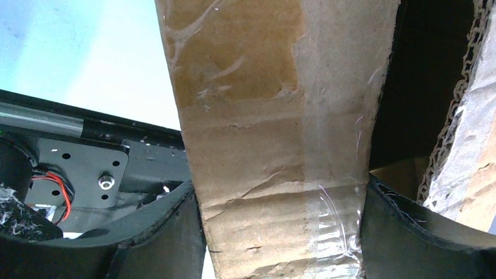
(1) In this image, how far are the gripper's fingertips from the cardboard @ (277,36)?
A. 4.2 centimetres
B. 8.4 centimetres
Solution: B
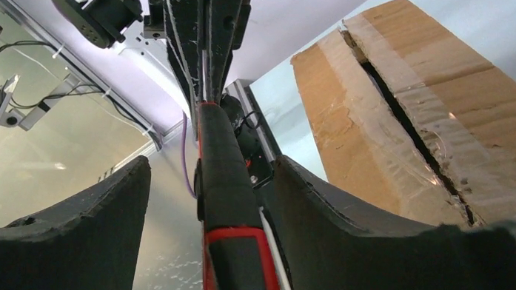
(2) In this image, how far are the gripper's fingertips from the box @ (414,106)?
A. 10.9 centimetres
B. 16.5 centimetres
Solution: B
